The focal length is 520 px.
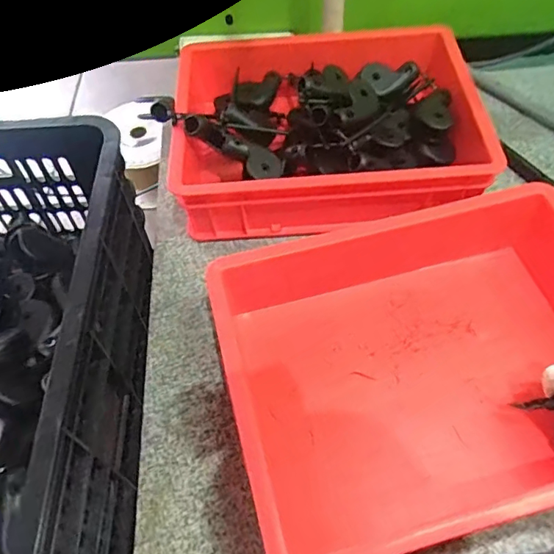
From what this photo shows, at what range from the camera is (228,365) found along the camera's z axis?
41.5 centimetres

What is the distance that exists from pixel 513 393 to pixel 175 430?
0.31 meters

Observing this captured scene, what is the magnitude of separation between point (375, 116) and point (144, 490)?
45.8cm

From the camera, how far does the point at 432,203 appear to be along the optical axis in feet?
1.83

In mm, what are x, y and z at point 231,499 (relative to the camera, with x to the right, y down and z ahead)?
(-39, 187, 436)

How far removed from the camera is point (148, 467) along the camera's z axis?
45.3 centimetres

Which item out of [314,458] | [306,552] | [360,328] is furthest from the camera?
[360,328]

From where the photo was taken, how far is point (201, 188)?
0.53 meters

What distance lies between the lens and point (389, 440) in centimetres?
45.3

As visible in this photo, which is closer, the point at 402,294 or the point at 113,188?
the point at 113,188

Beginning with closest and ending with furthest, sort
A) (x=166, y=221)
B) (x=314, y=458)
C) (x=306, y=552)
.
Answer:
(x=306, y=552) → (x=314, y=458) → (x=166, y=221)

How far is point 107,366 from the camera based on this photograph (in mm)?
454

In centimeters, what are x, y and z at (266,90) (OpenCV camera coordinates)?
(-1.4, -24.1, 66.7)

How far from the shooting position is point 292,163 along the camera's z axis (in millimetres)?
593

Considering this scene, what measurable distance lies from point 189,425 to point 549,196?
0.40 meters

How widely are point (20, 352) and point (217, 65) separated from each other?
429 millimetres

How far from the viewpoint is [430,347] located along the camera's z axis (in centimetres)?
50.1

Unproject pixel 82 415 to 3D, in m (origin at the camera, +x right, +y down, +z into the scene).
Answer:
(-0.152, 0.108, 0.405)

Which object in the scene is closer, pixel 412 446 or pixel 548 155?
pixel 412 446

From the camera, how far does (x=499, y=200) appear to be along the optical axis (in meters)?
0.52

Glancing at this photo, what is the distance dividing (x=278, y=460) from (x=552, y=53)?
2.325 feet

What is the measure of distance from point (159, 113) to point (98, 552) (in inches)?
17.27

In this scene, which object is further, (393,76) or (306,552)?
(393,76)
